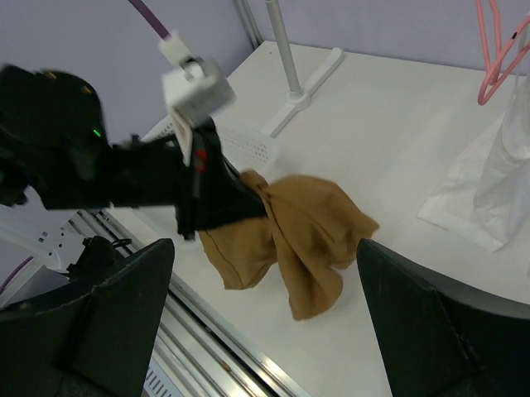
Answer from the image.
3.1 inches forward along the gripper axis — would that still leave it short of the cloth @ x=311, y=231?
yes
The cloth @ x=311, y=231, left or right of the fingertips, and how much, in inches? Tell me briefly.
Maybe 1.9 inches right.
